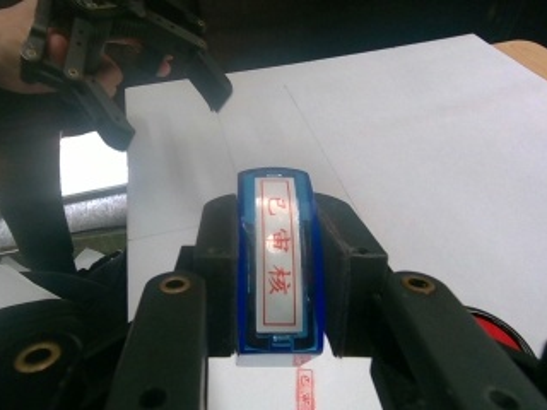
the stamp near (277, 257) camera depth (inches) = 3.5
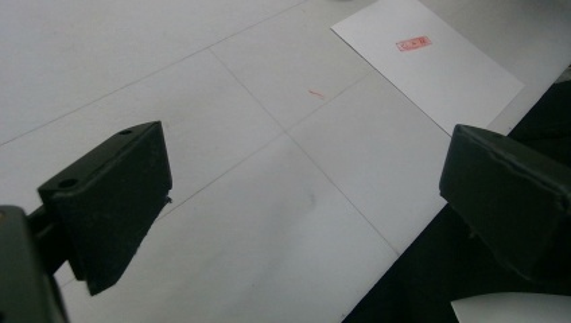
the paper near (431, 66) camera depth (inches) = 9.9
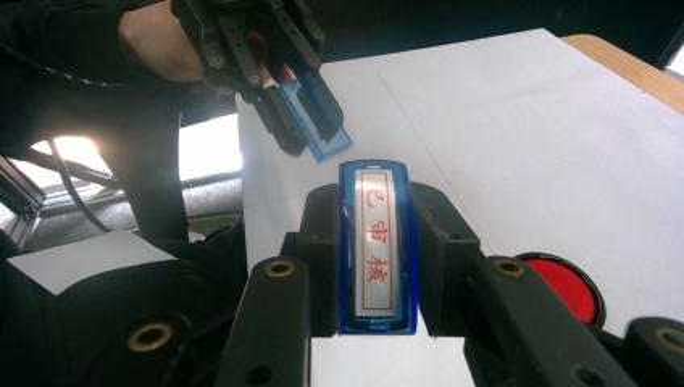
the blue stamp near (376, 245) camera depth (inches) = 3.5
